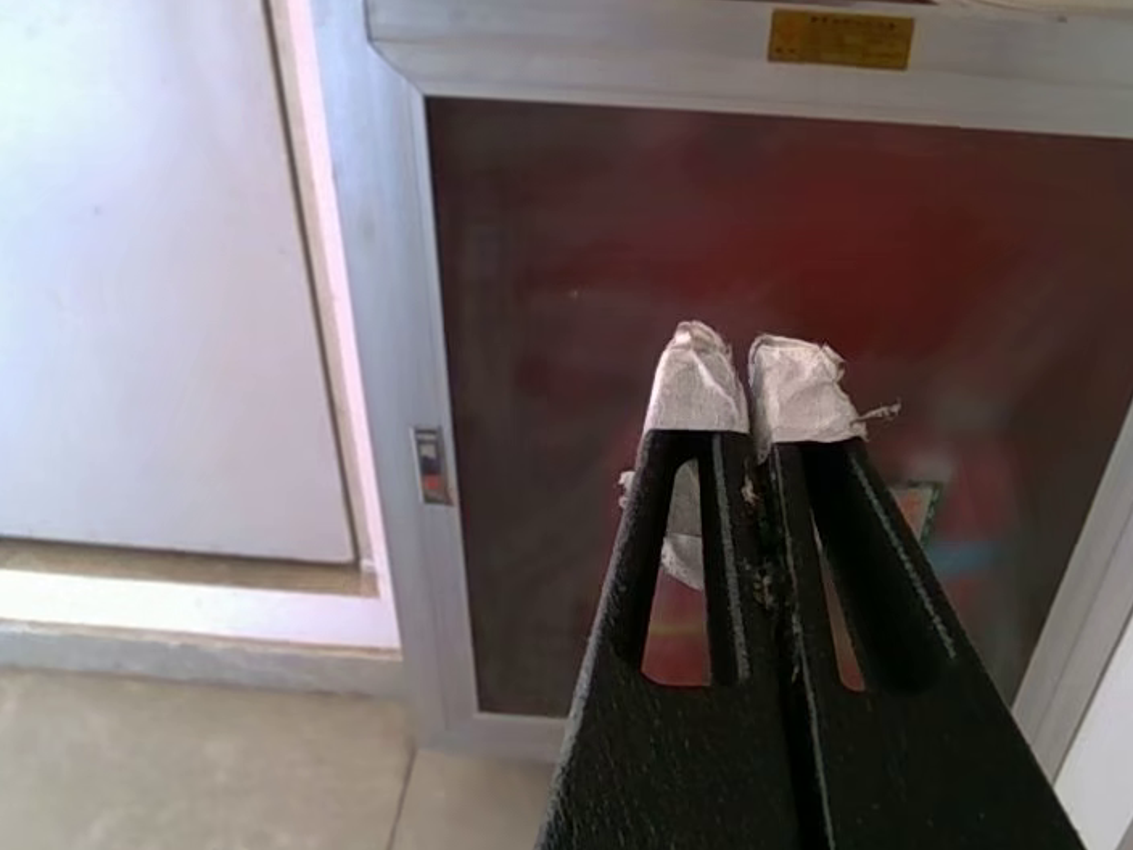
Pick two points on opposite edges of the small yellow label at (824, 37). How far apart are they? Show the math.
Real size ≈ 9.1 cm
Edge pixels: (770, 34), (911, 44)
Apparent size = √((911 − 770)² + (44 − 34)²) = 141 px
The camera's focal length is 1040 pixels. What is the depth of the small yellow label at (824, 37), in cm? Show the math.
Depth = focal length × real size / apparent size = 1040 × 9.1 / 141 = 67.1 cm
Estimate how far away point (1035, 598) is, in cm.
97.2
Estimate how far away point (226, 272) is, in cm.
107.2
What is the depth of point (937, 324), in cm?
79.6
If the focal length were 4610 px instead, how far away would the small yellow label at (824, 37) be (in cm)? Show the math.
Depth = focal length × real size / apparent size = 4610 × 9.1 / 141 = 297.5 cm
